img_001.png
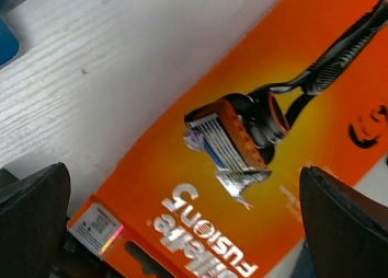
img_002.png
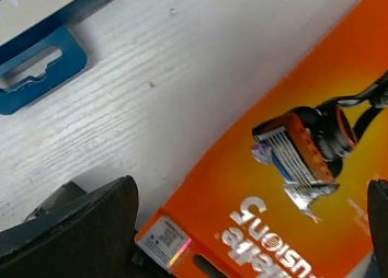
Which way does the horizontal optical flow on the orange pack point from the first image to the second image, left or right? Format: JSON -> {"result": "right"}
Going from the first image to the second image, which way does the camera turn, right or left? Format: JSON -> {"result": "left"}
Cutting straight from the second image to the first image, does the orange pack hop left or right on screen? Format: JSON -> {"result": "left"}
